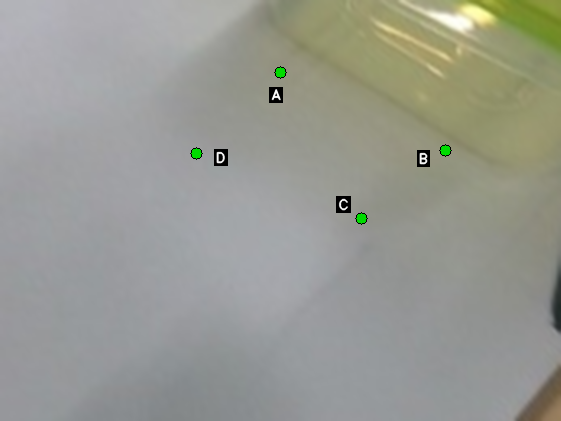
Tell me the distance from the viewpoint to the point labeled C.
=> 16.5 cm.
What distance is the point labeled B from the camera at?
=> 17.8 cm.
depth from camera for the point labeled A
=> 18.5 cm.
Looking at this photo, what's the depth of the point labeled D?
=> 16.9 cm.
